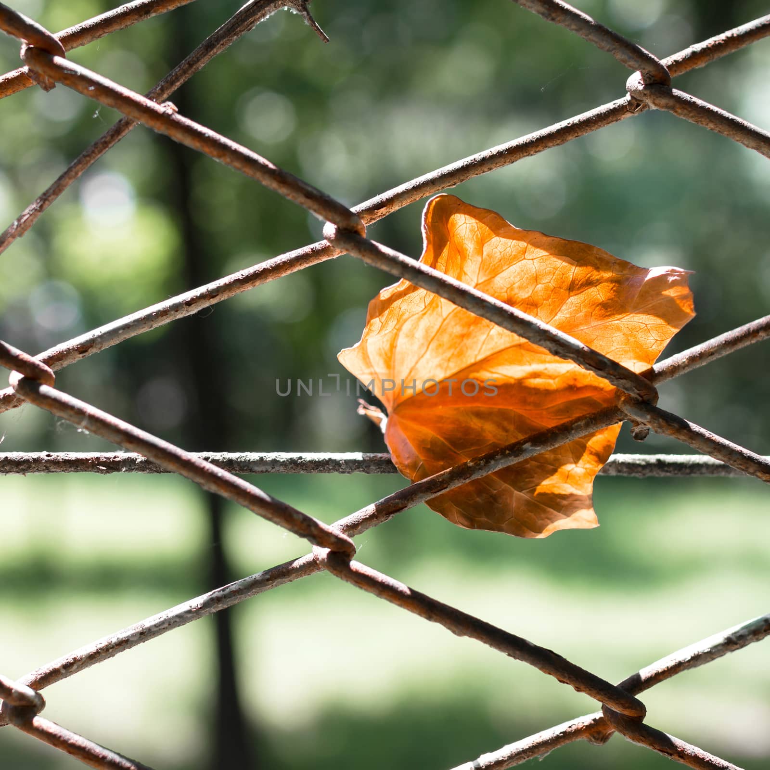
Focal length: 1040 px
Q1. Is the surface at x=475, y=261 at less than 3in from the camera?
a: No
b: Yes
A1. a: No

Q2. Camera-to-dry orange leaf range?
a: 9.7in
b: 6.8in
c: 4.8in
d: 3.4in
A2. b: 6.8in

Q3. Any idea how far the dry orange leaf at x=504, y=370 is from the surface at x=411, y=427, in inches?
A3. 0.7in

